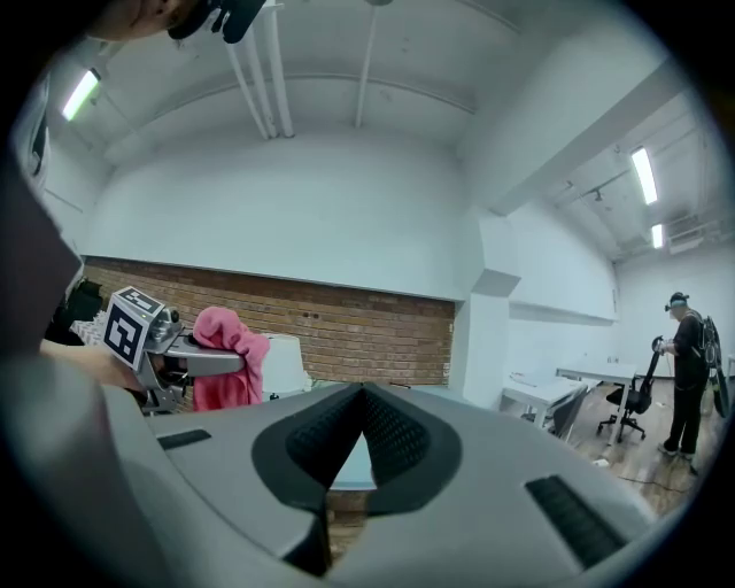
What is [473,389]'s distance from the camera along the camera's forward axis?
3.288 ft

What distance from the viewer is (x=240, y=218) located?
1021mm

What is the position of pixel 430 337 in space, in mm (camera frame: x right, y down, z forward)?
(462, 332, 1217)

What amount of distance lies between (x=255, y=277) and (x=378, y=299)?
0.897 metres

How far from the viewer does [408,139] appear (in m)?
1.326

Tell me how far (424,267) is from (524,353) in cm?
140.7

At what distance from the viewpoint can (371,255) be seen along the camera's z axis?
3.632 ft

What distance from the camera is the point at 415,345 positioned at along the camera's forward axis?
3.916ft

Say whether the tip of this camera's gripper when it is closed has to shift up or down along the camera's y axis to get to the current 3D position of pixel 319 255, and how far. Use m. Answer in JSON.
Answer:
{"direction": "up", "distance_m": 0.286}

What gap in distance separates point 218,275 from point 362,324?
1.149m

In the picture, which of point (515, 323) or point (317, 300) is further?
point (515, 323)

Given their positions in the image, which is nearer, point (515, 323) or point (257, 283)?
point (257, 283)

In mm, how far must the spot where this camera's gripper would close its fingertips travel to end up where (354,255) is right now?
1029

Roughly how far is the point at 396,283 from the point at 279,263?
76.0cm

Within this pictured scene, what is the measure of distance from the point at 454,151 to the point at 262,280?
2.173 m

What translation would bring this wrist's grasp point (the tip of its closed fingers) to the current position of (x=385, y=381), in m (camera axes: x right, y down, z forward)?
(0.130, 0.572, 1.017)

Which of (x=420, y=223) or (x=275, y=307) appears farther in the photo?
(x=420, y=223)

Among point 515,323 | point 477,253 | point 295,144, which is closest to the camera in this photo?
point 477,253

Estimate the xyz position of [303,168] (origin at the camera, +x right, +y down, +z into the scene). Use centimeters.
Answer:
(-49.9, -97.2, 114.0)

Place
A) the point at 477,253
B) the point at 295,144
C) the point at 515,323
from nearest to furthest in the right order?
the point at 477,253, the point at 295,144, the point at 515,323

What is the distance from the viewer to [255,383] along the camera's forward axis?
186mm

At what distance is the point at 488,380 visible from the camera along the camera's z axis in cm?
102.3

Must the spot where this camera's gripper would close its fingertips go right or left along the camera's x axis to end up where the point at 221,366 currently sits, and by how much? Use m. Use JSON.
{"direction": "left", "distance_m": 0.169}

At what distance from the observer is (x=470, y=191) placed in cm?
123.8

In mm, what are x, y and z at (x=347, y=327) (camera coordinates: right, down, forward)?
(-136, 241, 1150)

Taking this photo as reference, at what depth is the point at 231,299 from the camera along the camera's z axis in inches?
41.75

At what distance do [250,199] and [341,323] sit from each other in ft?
3.737
